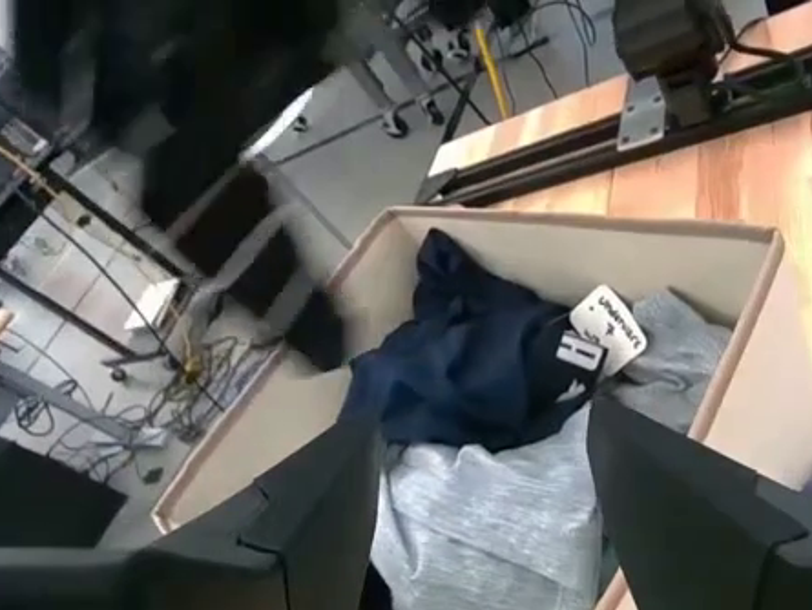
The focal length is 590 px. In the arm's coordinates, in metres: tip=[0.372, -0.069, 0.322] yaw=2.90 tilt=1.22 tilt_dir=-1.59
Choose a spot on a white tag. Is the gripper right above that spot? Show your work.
White tag: pixel (597, 338)
Spot straight below the gripper: below the image
Offset right in the image ≈ -0.007 m
Offset up in the image ≈ 0.196 m
Image right, in the arm's axes = (cos(yaw), sin(yaw)) = (cos(2.90), sin(2.90)) = (-0.971, 0.239)
Image up, in the arm's axes = (-sin(yaw), cos(yaw)) = (-0.239, -0.971)
Move = offset right · image right + offset up · image up = -0.007 · (-0.971, 0.239) + 0.196 · (-0.239, -0.971) = (-0.040, -0.192) m
Target = tip + move = (0.372, -0.069) + (-0.040, -0.192) = (0.332, -0.261) m
Distance to move = √((-0.040)² + (-0.192)²) = 0.196 m
Lined up (within 0.02 m)? 0.196 ≥ 0.02, so no
